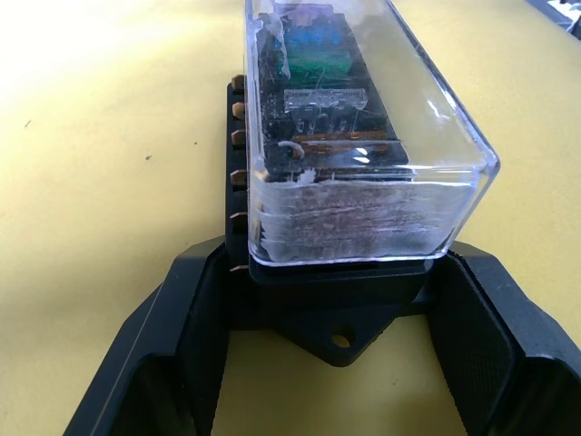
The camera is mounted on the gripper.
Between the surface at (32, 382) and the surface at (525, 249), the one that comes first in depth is the surface at (32, 382).
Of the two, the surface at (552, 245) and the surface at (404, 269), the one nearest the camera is the surface at (404, 269).
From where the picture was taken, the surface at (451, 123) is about 7.0 cm away.
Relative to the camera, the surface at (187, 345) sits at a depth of 5.9 cm.
